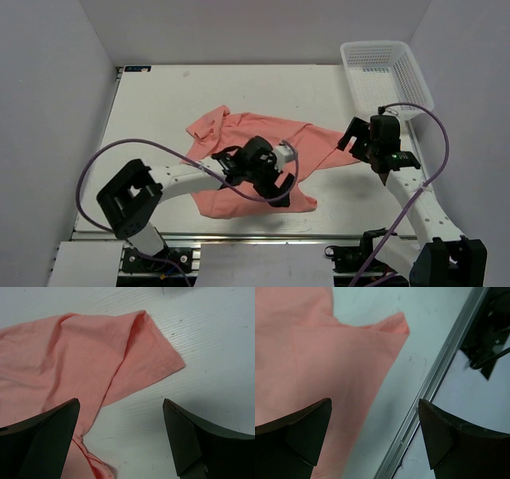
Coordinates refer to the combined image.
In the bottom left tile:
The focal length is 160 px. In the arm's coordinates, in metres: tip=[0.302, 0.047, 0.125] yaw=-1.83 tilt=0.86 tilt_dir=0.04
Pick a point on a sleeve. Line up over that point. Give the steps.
Sleeve: pixel (151, 355)
Where the gripper would land: (146, 390)
Gap right in the image ≈ 0.009 m
Gap up in the image ≈ 0.056 m
Image right, in the arm's axes = (cos(yaw), sin(yaw)) = (cos(-1.83), sin(-1.83)) = (-0.256, -0.967)
Image up, in the arm's axes = (-sin(yaw), cos(yaw)) = (0.967, -0.256)
Move = gap right × image right + gap up × image up = 0.009 × (-0.256, -0.967) + 0.056 × (0.967, -0.256) = (0.052, -0.023) m
Goal = tip + move = (0.302, 0.047) + (0.052, -0.023) = (0.354, 0.024) m
Length of the move = √(0.052² + (-0.023)²) = 0.057 m
Lined up before the move (within 0.02 m)? 0.057 ≥ 0.02, so no
